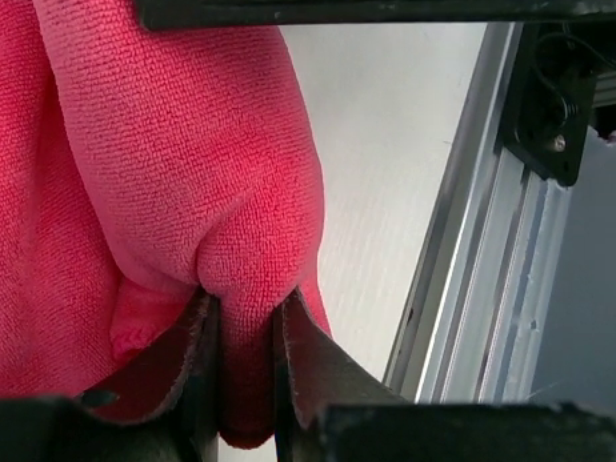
Question: So how far away from us is point column 342, row 368 in this picture?
Answer: 3.4 in

Question: Is point column 518, row 135 in front of point column 170, row 401, as seen from the camera? Reply YES or NO.
Answer: NO

Question: does point column 108, row 244 sit closer to the lens than point column 203, row 180 does
Reply YES or NO.
Answer: NO

Question: I'm wondering how far point column 203, row 180 is from point column 48, row 169.
Answer: 2.3 in

Question: Find the depth of point column 48, row 169.
Answer: 5.5 in

Question: How far does the camera sit from point column 110, row 313?
Answer: 5.9 in

